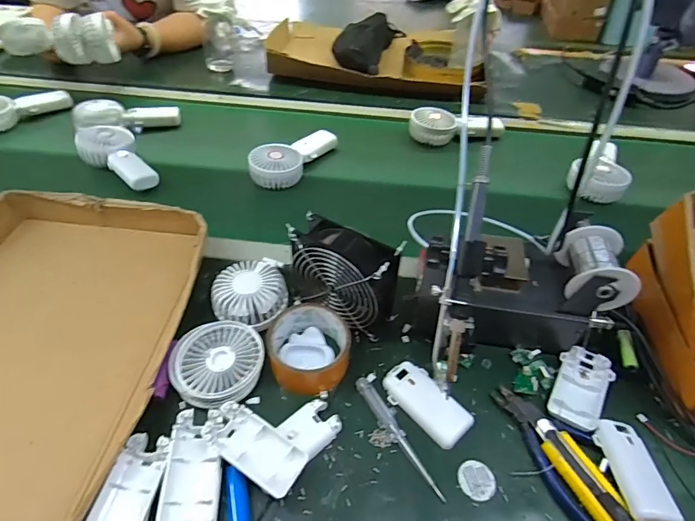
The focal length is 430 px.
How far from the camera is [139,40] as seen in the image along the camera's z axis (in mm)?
964

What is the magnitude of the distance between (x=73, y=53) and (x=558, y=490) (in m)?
1.037

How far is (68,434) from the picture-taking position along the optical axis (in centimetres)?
42.8

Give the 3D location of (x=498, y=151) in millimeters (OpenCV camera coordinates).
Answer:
(303, -220, 856)

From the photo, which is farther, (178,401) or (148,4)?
(148,4)

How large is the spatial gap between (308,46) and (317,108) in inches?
13.66

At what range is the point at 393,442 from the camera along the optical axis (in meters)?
0.426

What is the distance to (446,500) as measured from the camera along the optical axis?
39.0 centimetres

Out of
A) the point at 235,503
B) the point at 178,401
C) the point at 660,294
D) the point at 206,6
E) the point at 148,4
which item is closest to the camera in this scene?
the point at 235,503

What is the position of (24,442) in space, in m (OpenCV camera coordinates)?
(-0.312, 0.175, 0.421)

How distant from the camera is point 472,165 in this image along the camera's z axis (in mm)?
915

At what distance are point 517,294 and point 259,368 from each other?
28.8cm

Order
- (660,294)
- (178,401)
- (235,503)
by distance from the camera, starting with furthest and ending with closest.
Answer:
(660,294)
(178,401)
(235,503)

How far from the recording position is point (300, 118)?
2.755 feet

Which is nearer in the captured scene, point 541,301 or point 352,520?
point 352,520

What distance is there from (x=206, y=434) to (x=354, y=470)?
14.1cm

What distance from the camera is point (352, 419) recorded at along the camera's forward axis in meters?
0.445

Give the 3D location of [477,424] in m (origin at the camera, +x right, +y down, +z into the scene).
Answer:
(0.131, 0.165, 0.439)

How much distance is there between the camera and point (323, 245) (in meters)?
0.457

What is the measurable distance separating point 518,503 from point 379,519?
12.8 cm

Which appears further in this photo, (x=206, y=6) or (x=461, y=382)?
(x=206, y=6)

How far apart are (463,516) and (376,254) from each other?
0.253 meters

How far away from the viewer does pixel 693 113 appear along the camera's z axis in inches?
38.99
